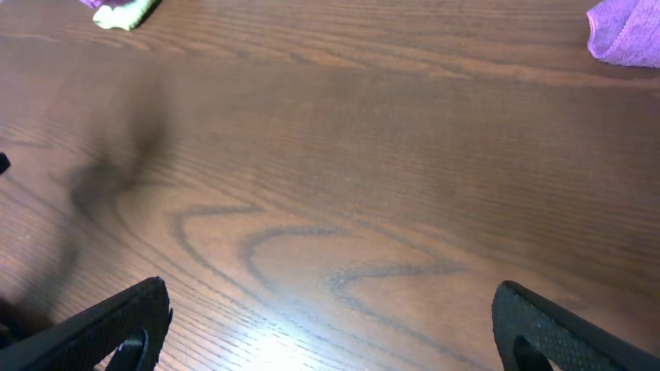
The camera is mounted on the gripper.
Input: Would you say the cloth @ x=624, y=20 is left or right of the gripper?
Output: Right, as far as I can tell.
Input: Along the approach direction, how far must the gripper still advance to reach the cloth @ x=624, y=20 in m?
Output: Estimated 0.230 metres.
